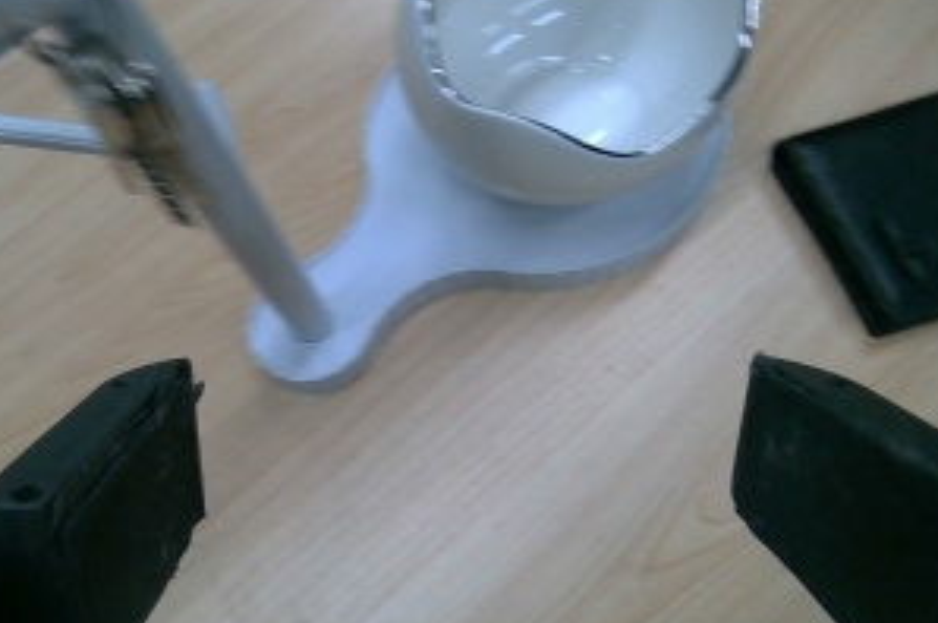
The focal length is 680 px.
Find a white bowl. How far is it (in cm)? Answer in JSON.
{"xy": [571, 73], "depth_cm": 31.9}
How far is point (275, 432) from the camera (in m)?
0.295
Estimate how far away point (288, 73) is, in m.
0.377
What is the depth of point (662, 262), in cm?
29.3
